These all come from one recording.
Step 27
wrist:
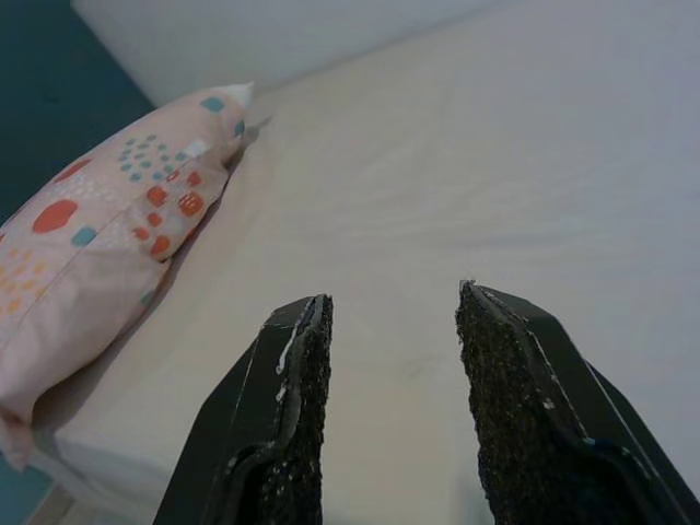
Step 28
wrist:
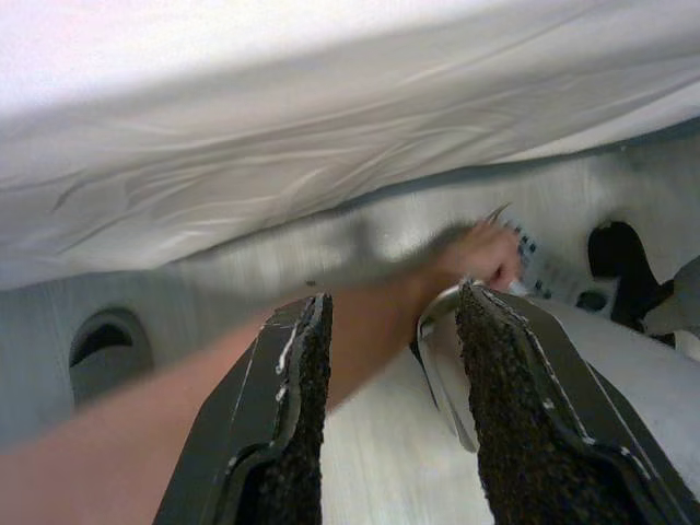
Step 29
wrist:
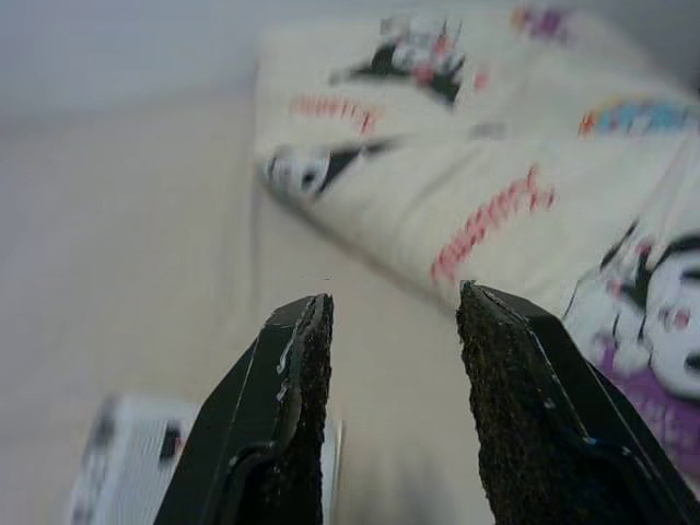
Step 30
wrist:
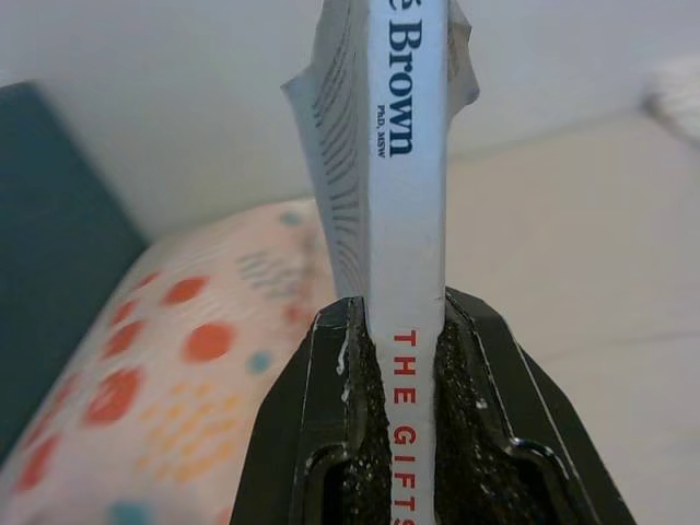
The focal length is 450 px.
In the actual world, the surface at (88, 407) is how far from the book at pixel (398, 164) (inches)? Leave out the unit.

21.6

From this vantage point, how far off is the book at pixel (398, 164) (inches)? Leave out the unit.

2.9

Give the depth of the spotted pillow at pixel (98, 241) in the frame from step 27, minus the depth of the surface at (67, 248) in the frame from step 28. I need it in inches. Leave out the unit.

8.7

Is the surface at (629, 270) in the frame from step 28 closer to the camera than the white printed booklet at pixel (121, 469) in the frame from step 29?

No.

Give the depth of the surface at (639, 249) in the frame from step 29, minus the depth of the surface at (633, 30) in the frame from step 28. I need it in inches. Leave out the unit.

6.2

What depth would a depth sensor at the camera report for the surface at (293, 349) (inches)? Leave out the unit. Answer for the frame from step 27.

3.0

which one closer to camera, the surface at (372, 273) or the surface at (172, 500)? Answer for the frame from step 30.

surface at (372, 273)

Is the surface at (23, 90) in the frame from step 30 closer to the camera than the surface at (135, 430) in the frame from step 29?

No.

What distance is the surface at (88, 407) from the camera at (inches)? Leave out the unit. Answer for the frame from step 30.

19.5

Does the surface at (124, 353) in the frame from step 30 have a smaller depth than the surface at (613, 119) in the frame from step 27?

No.

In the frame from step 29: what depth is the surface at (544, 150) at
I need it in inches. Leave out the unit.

17.6

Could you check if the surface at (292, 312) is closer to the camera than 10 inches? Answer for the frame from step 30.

No.

